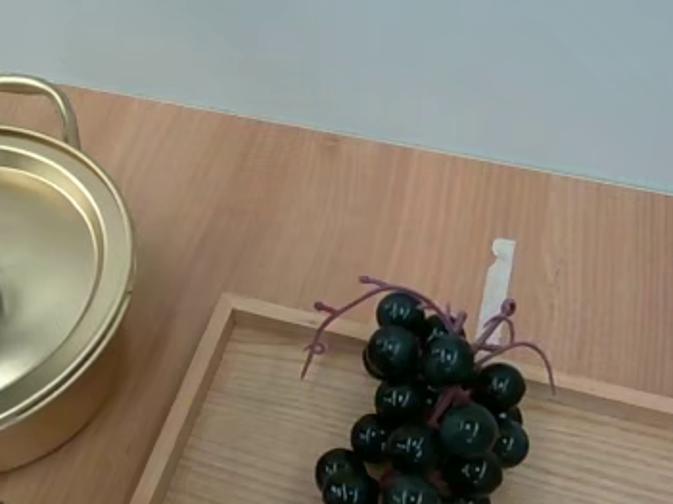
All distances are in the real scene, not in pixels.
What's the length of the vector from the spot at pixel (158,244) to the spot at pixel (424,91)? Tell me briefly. 17.1 centimeters
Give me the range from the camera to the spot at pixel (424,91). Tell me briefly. Looks like 42.7 centimeters.
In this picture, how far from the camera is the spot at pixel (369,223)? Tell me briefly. Roughly 42.2 centimeters.
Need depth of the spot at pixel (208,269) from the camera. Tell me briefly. About 40.0 centimeters from the camera.
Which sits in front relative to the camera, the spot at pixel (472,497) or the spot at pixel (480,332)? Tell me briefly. Closer: the spot at pixel (472,497)
